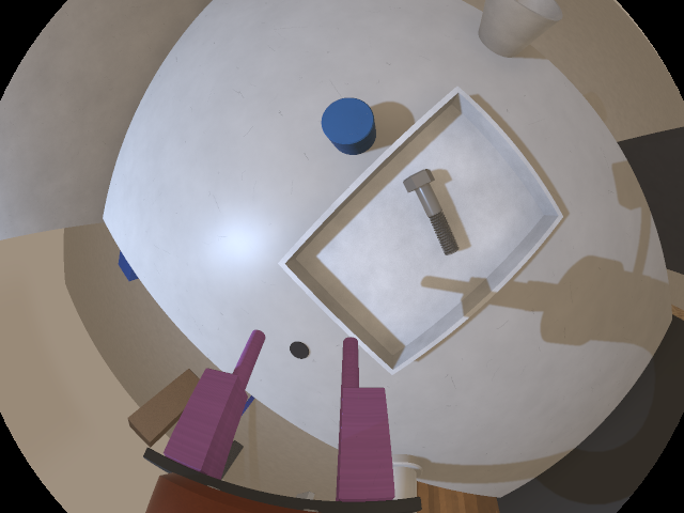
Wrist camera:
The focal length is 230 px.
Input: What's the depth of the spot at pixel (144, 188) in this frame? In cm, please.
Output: About 28.2 centimeters
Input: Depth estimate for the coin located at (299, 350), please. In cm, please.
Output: About 26.8 centimeters
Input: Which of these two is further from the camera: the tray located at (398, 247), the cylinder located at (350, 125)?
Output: The tray
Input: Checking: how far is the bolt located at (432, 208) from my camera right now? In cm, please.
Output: About 19.2 centimeters
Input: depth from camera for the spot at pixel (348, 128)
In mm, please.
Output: About 177 millimeters
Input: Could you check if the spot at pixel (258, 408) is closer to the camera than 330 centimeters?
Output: Yes
